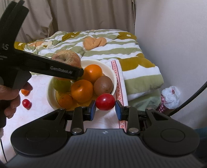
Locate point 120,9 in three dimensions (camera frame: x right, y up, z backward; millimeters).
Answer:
(214, 957, -1056)

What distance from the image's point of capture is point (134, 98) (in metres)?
0.456

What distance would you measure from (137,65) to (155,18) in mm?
553

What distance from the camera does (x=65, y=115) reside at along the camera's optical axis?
85 mm

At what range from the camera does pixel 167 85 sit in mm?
647

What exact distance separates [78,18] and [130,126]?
4.713 ft

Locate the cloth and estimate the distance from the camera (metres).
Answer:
(38, 113), 0.222 metres

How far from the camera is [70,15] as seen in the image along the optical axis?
1.069 m

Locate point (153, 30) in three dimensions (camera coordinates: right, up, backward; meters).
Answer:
(0.441, 0.447, -0.718)

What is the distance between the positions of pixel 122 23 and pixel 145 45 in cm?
54.3

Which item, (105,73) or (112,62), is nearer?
(105,73)

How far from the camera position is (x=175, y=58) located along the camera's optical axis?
515 millimetres

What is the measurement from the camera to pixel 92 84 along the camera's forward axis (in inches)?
10.24

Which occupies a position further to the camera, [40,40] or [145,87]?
[40,40]

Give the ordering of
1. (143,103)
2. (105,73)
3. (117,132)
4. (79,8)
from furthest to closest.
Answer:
(79,8) > (143,103) > (105,73) > (117,132)

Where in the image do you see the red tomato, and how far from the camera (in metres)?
(105, 101), 0.132 metres

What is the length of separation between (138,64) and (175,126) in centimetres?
44.5

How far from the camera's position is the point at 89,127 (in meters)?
0.201

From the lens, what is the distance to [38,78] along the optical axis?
12.75 inches
